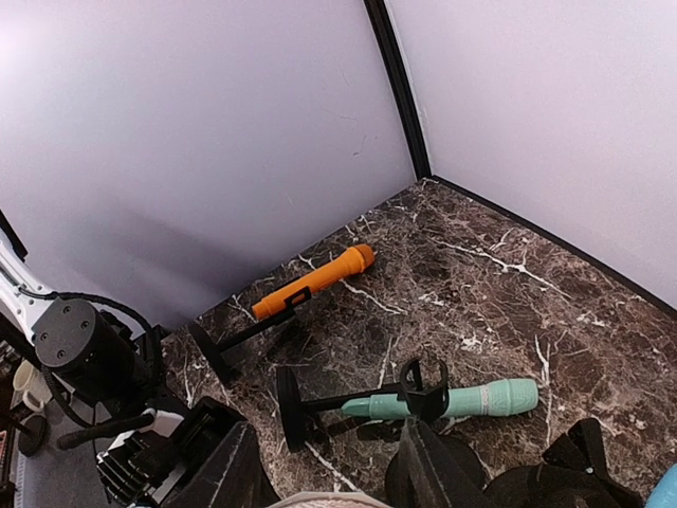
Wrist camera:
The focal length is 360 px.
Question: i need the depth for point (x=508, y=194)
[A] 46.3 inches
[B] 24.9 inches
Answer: [B] 24.9 inches

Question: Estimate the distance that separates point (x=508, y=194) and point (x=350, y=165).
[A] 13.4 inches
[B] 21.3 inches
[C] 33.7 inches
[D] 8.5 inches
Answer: [A] 13.4 inches

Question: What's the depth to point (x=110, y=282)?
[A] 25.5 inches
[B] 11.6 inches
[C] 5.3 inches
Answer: [A] 25.5 inches

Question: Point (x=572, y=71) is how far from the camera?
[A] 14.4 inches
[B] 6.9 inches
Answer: [A] 14.4 inches

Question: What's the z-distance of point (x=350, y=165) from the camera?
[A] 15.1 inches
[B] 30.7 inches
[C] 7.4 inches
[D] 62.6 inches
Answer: [B] 30.7 inches

